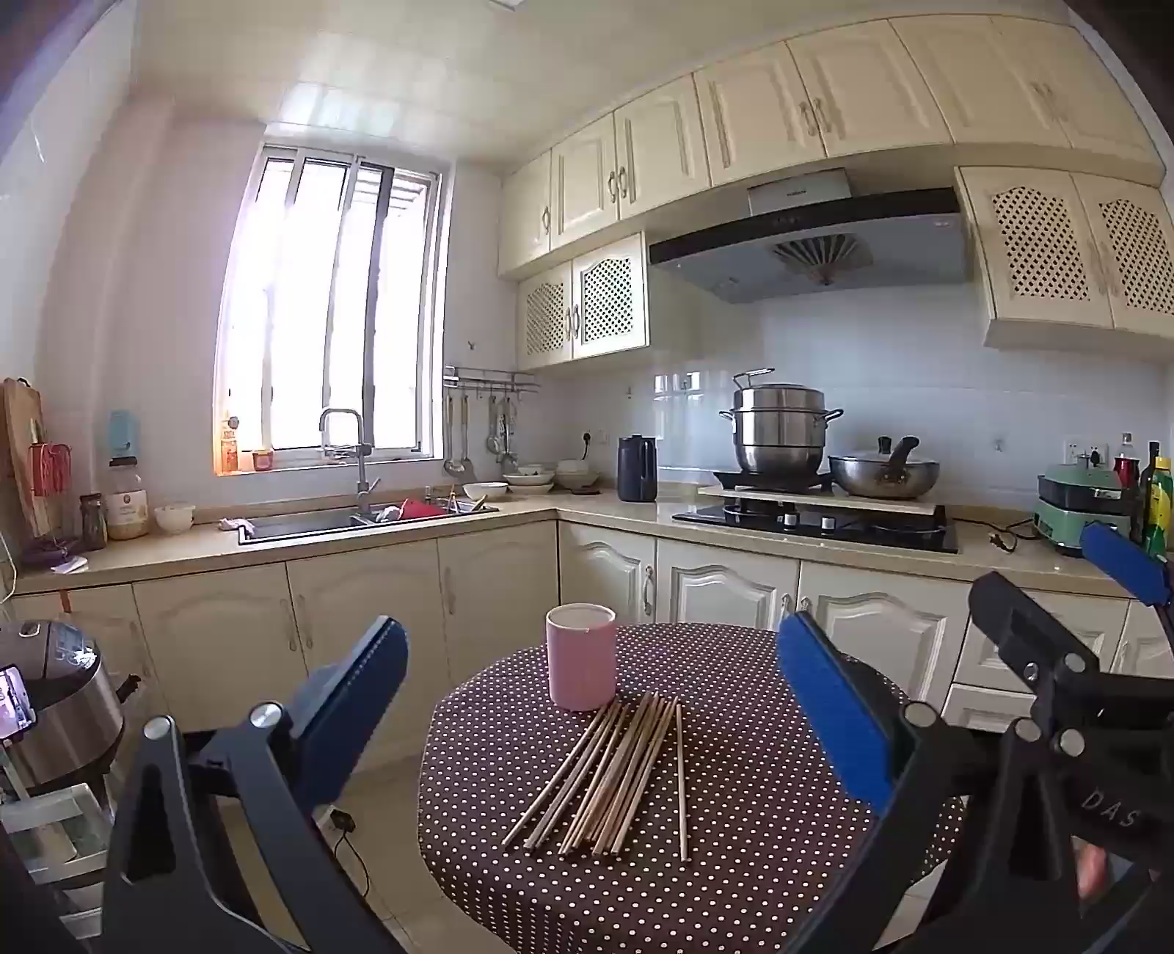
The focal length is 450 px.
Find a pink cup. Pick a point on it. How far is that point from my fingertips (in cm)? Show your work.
Where the fingertips would meet: at (589, 607), depth ≈ 13.1 cm
Pink cup: at (580, 655), depth ≈ 48.7 cm
Forward = object depth - fingertip depth = 48.7 - 13.1 = 35.6 cm
Right of the fingertips ≈ -1.1 cm
Down from the fingertips ≈ 15.3 cm
Total distance = √(forward² + right² + down²) = √(35.6² + (-1.1)² + 15.3²) = 38.8 cm
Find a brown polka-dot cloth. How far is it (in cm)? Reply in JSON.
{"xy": [749, 823], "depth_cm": 28.7}
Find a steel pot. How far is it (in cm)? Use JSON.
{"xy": [782, 430], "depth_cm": 115.5}
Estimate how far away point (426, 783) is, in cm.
34.7
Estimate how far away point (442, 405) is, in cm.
180.5
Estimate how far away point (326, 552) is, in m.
0.976
